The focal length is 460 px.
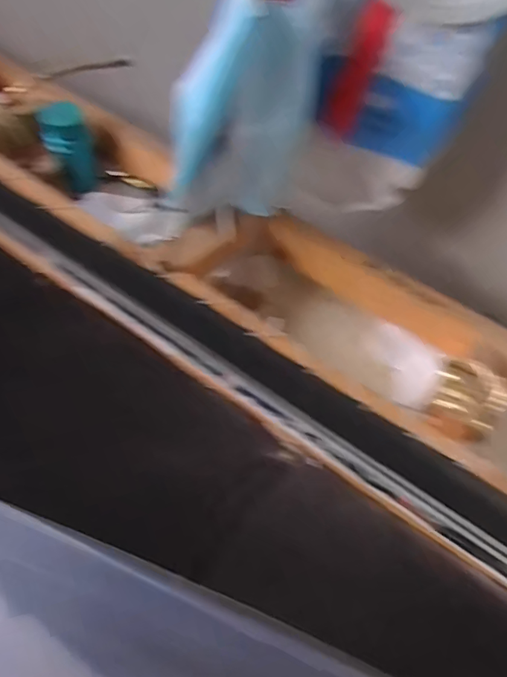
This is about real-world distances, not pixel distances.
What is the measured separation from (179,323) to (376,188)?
0.225 metres

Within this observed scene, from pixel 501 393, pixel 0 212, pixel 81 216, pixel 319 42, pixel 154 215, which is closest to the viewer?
pixel 319 42

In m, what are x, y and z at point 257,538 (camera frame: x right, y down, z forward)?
(0.003, 0.163, 0.374)

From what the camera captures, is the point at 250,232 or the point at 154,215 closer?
the point at 250,232

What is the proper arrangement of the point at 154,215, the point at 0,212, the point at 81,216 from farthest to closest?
the point at 154,215, the point at 0,212, the point at 81,216

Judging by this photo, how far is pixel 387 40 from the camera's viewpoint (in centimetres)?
35.3

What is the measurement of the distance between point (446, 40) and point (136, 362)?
0.375 meters

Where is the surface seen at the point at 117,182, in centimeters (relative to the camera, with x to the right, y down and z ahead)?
(-15.4, -17.6, 52.0)

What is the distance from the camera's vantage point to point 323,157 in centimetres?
40.1

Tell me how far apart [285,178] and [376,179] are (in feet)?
0.278

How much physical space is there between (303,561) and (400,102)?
1.251ft

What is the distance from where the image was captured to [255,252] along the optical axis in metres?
0.489

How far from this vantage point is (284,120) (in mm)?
358

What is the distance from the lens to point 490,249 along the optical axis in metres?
0.512

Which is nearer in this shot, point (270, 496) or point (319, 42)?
point (319, 42)

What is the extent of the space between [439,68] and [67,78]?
0.374 m

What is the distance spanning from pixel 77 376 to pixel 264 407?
7.83 inches

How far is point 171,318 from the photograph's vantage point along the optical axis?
0.417 meters

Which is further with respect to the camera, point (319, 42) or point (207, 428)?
point (207, 428)

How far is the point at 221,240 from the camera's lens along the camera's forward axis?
1.452 feet

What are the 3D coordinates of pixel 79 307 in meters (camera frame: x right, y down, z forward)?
(-0.176, -0.031, 0.465)

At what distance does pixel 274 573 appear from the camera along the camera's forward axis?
1.203ft

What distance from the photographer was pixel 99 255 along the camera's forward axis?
420 mm
